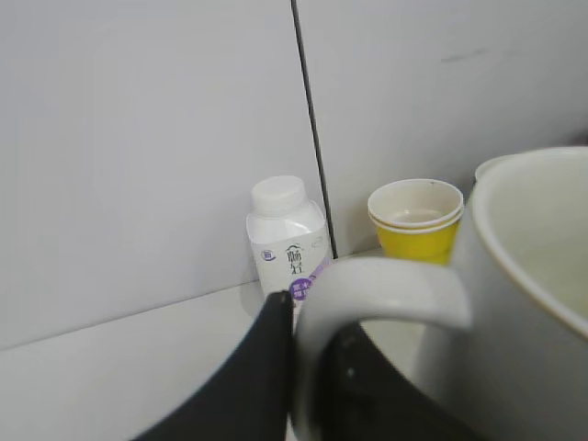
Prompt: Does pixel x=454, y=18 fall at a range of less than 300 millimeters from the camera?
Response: No

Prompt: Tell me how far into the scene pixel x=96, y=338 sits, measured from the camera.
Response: 400 millimeters

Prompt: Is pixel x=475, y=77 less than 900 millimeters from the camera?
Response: Yes

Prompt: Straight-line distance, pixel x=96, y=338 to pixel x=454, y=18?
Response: 410 millimeters

